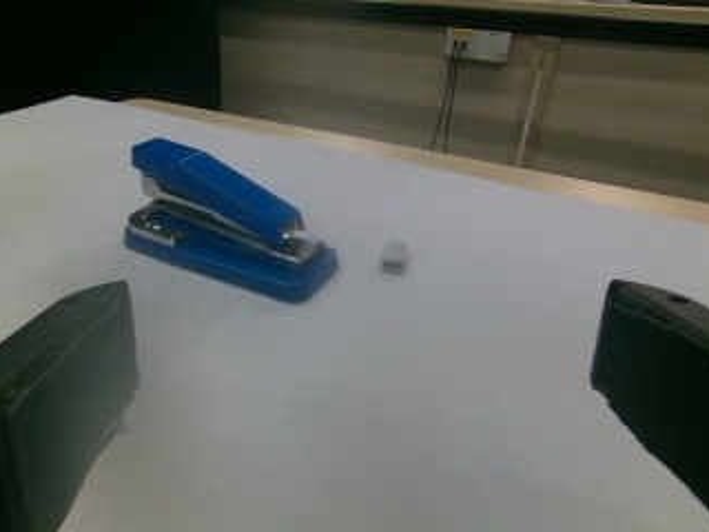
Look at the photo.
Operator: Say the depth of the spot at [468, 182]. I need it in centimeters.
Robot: 39.7 cm
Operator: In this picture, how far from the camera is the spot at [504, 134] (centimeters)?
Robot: 146.2 cm
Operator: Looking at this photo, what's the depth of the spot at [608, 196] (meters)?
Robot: 0.445 m
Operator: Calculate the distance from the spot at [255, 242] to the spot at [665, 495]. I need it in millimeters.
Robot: 207 mm
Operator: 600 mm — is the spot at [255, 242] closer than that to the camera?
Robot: yes
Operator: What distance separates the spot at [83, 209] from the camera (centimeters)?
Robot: 33.0 cm
